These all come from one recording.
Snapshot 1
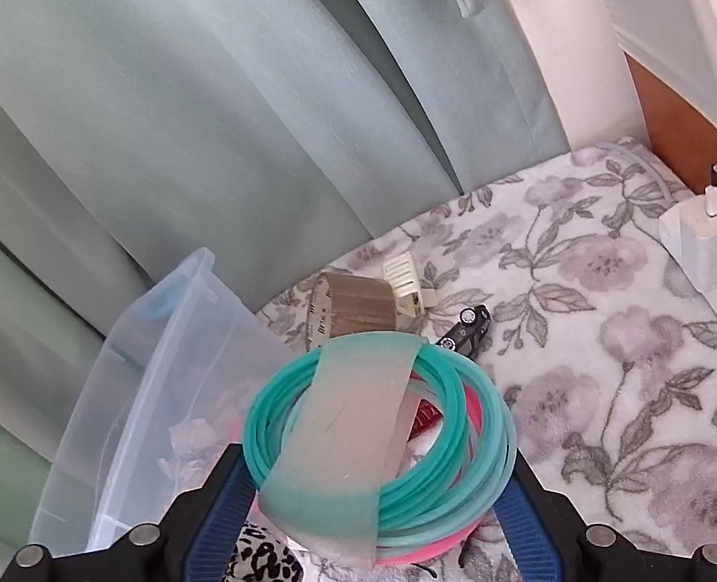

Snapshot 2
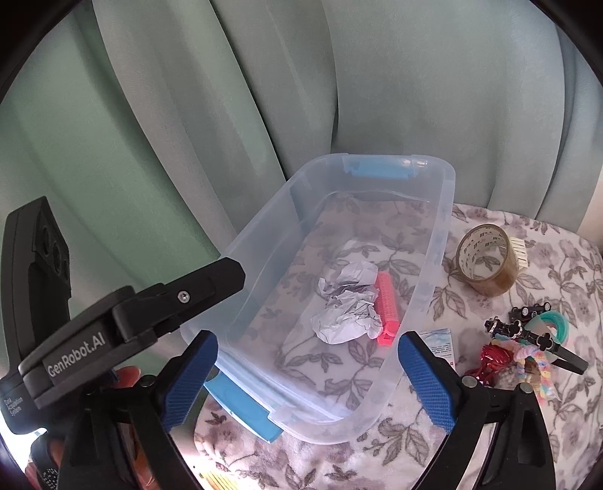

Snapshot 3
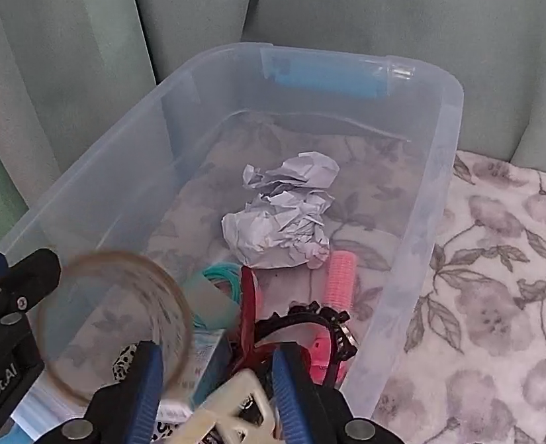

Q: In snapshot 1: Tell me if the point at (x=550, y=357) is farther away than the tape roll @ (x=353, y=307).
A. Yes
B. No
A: B.
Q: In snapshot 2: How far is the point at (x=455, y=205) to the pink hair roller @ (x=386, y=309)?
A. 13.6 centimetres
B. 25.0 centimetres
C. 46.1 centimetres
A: B.
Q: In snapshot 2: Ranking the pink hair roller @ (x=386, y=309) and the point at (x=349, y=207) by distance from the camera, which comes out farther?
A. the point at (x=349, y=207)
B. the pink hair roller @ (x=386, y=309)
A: A.
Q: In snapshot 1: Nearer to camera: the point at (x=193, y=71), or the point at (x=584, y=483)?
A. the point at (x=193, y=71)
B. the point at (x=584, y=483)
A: B.
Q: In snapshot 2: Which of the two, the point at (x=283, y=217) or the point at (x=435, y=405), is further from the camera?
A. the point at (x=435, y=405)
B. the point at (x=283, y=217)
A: B.
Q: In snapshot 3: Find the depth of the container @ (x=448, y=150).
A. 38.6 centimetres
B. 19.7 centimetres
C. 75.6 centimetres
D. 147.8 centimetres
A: B.
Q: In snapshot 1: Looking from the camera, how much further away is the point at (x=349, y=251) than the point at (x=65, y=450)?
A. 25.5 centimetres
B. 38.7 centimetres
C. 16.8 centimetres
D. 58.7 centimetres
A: C.
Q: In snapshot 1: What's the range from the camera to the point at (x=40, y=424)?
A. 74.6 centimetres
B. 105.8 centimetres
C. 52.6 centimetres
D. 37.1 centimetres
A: D.
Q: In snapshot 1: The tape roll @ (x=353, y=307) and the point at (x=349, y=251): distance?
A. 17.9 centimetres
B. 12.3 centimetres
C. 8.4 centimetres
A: A.
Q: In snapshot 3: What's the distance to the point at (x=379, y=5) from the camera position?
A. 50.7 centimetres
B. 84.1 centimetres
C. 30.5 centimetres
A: C.
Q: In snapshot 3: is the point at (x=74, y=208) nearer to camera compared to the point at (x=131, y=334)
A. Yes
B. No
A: A.
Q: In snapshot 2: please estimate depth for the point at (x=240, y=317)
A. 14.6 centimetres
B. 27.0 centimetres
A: B.
